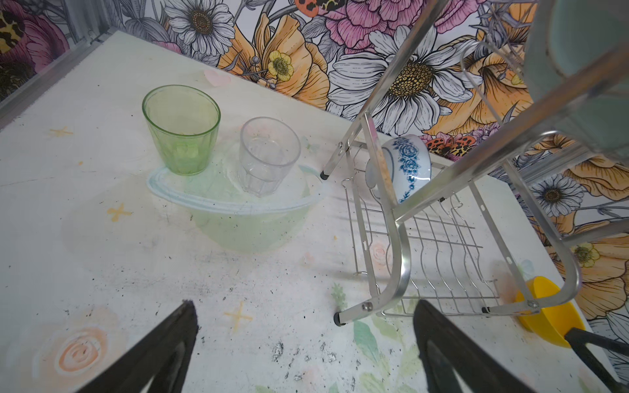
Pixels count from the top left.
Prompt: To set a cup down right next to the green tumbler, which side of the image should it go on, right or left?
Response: left

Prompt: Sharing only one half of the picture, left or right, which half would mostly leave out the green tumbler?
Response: right

